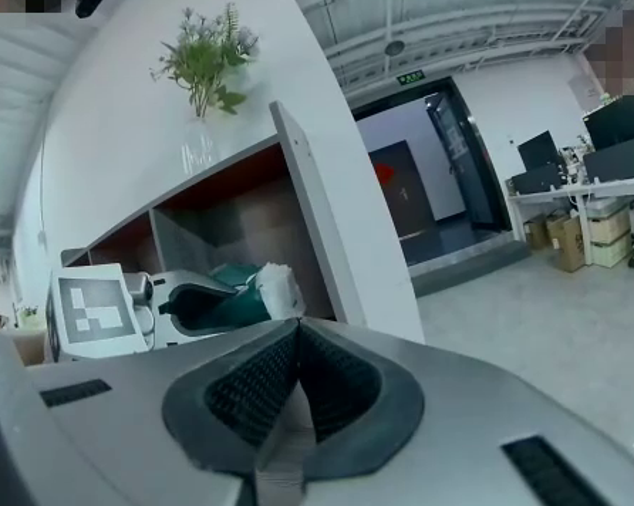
Need the closer of the spot at pixel [228, 67] and the spot at pixel [267, 93] to the camera. -> The spot at pixel [228, 67]
Please identify which of the spot at pixel [491, 157] and the spot at pixel [294, 50] is nearest the camera. -> The spot at pixel [294, 50]
I'm trying to tell which is farther from the camera, the spot at pixel [130, 314] or the spot at pixel [404, 287]. -> The spot at pixel [404, 287]
Is distance camera to the spot at pixel [474, 101] smaller than 600cm? -> Yes
